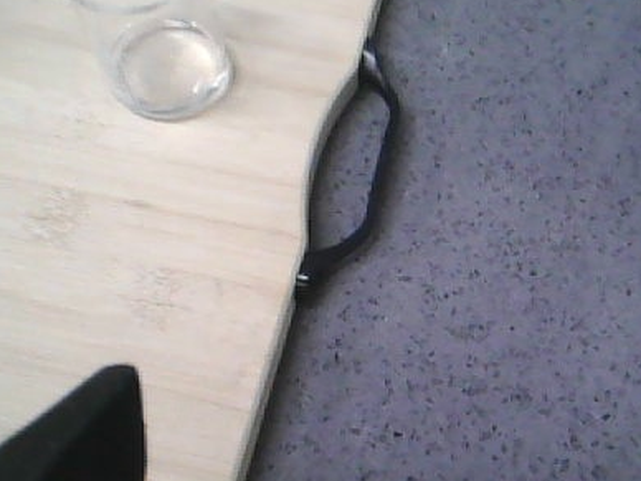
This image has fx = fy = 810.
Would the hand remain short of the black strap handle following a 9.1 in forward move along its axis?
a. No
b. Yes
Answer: a
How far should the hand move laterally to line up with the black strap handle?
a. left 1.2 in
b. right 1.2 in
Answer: a
